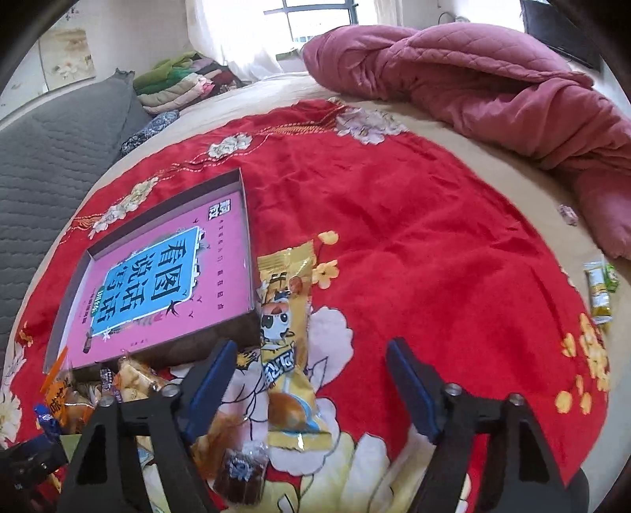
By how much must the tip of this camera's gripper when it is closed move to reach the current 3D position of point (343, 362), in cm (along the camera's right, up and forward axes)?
(1.7, -1.4, 0.7)

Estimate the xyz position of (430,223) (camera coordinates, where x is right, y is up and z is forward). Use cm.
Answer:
(11.2, 5.0, 20.7)

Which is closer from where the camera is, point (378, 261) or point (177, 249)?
point (378, 261)

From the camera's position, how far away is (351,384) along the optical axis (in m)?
0.126

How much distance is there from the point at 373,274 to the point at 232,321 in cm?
10.6

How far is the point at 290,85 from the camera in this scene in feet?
2.836

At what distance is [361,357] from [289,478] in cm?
8.4

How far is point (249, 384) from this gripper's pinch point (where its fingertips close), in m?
0.053

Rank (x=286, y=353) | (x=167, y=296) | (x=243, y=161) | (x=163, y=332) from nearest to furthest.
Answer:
(x=286, y=353) → (x=163, y=332) → (x=167, y=296) → (x=243, y=161)

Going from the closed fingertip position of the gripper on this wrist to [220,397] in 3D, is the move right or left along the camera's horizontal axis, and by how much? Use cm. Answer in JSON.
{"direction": "left", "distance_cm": 3.9}

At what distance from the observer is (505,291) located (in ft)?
0.469

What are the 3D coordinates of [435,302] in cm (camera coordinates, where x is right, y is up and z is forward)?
(8.2, -1.7, 14.8)

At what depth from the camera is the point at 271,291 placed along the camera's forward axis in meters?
0.131

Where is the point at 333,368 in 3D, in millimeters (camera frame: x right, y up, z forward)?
(12, -54, 135)

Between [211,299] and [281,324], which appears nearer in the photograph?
[281,324]

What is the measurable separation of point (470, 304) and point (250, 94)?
1.206 metres

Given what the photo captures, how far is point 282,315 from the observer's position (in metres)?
0.122

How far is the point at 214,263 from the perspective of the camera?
0.217 meters

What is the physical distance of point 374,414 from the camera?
11.1cm

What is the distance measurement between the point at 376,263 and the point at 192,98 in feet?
6.164

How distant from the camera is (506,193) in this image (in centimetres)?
22.8

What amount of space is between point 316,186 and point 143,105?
74.18 inches

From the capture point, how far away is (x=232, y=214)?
0.264 m

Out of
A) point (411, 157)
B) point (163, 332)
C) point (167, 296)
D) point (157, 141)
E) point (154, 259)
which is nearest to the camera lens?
point (163, 332)

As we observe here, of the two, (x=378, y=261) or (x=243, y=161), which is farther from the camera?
(x=243, y=161)

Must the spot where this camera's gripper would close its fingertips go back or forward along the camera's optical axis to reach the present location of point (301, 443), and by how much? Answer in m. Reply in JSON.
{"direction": "back", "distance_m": 0.019}

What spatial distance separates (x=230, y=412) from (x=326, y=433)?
2.47 inches
